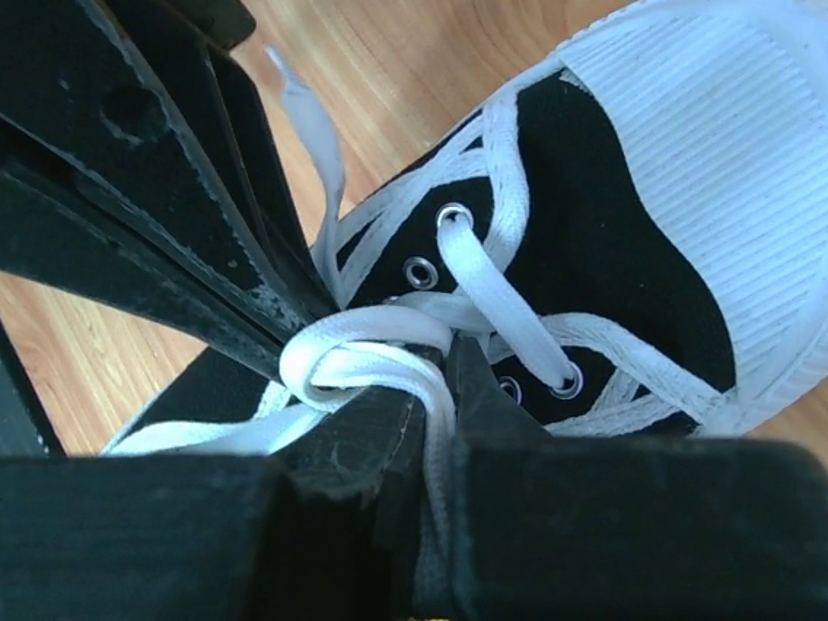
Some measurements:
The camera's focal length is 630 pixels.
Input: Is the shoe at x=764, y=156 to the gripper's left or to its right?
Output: right
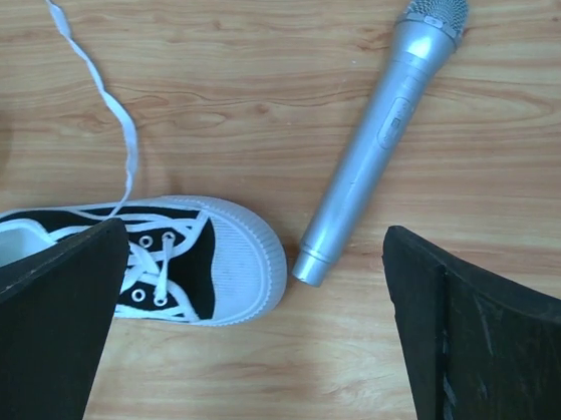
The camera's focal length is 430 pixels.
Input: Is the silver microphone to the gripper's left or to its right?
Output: right
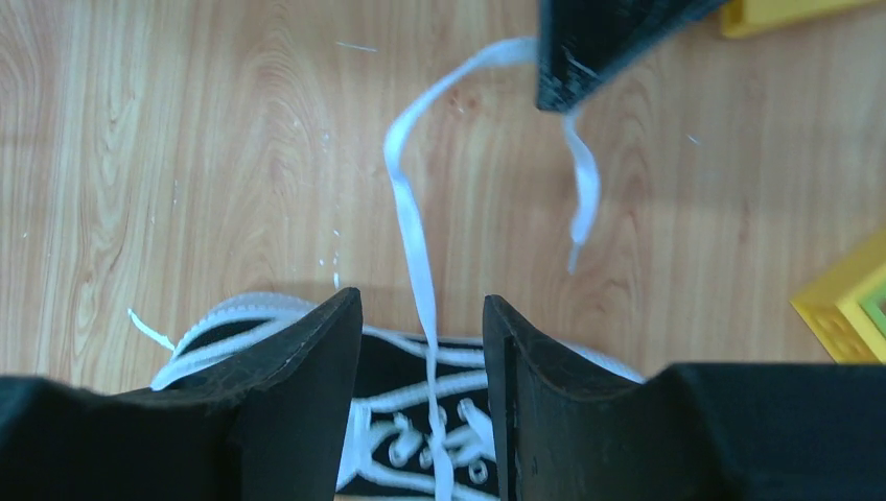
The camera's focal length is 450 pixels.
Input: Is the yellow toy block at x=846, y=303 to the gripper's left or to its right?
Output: right
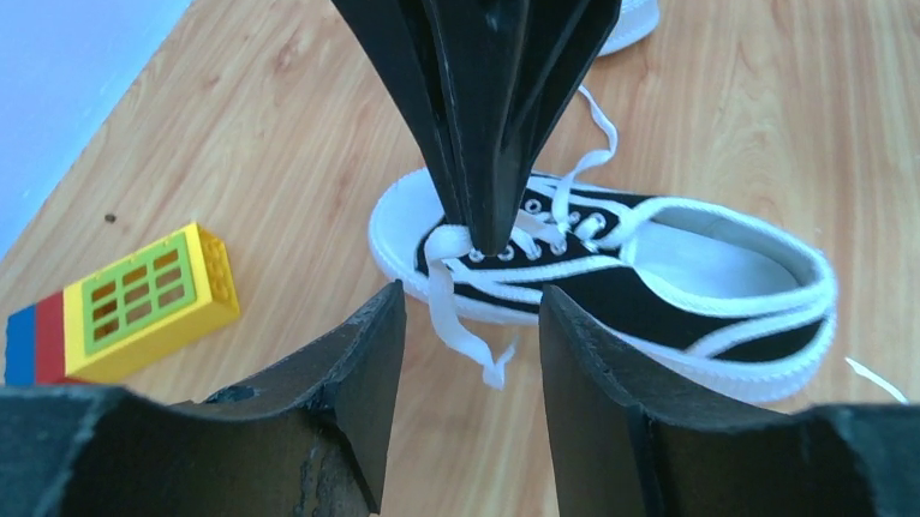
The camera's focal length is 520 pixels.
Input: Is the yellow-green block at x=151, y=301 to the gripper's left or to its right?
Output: left
